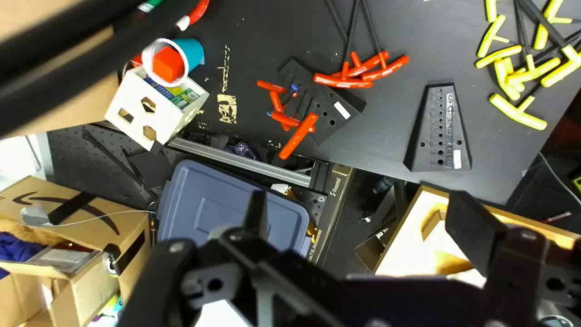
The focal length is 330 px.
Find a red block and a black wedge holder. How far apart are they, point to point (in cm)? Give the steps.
Red block: pixel (167, 63), depth ≈ 67.5 cm
Black wedge holder: pixel (438, 129), depth ≈ 74.0 cm
Offset across the image ≈ 59.0 cm
Depth offset = 74.0 - 67.5 = 6.5 cm
Distance = √(offset across the image² + depth offset²) = √(59.0² + 6.5²) = 59.4 cm
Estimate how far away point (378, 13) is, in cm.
67.3
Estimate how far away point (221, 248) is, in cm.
11.2
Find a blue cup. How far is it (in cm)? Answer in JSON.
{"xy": [192, 52], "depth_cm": 72.6}
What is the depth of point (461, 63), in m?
0.690
